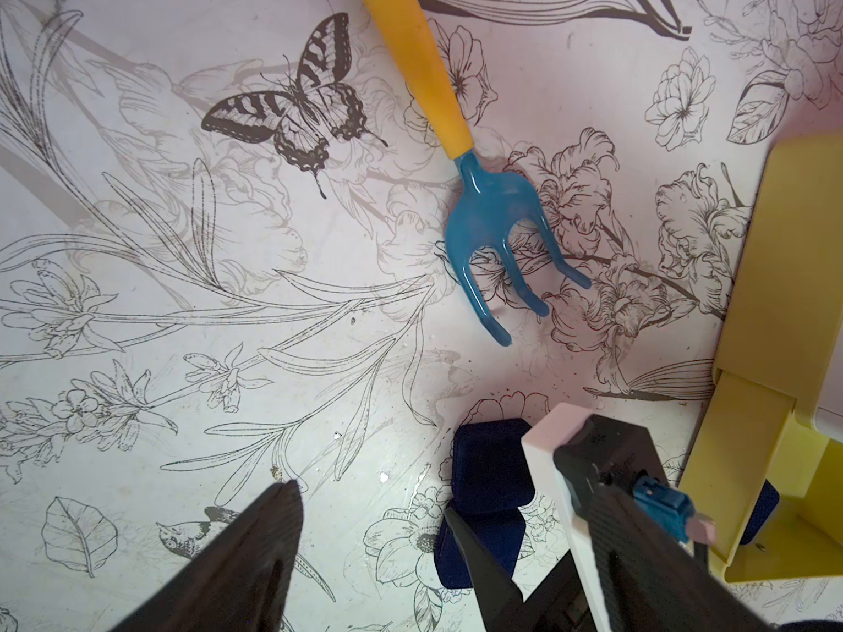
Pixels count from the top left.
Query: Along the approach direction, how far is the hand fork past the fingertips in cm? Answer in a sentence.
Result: Moving straight along its axis, the tool tip reaches the level of the hand fork after 17.0 cm.
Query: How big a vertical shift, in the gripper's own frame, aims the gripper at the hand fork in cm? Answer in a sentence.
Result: On the wrist cam picture, the hand fork is away from where the fingers aim, vertically, by 3.4 cm up.
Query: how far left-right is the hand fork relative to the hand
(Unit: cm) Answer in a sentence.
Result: To line the gripper up with the hand fork, it needs to move 3.2 cm right.
